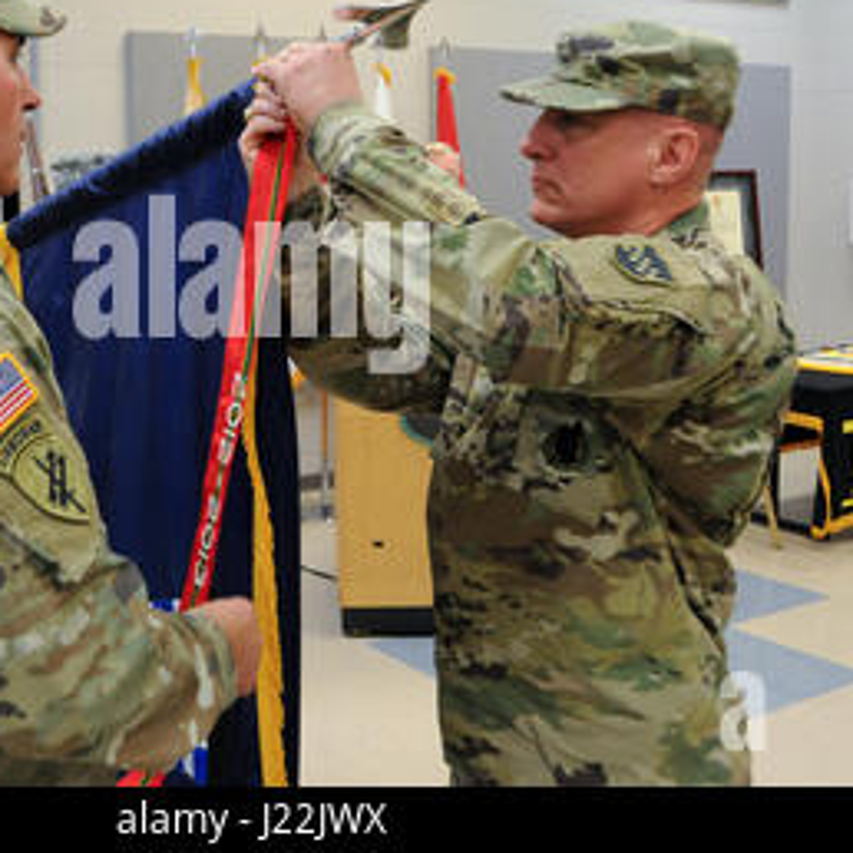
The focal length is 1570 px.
Tell me the width of the background soldier at (x=567, y=401) in the real world. (in m) A rough figure will do. Leave out the unit.
Answer:
0.5
distance from camera to the background soldier at (x=567, y=401), in m? A rough figure will do. Leave out the unit.
Answer:
1.8
